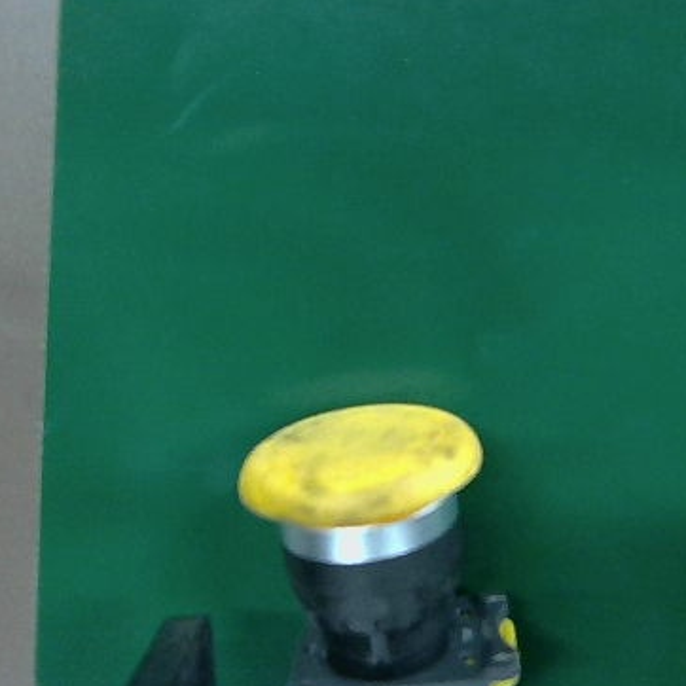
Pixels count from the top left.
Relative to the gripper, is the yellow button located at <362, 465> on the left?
yes
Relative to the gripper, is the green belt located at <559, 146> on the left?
no
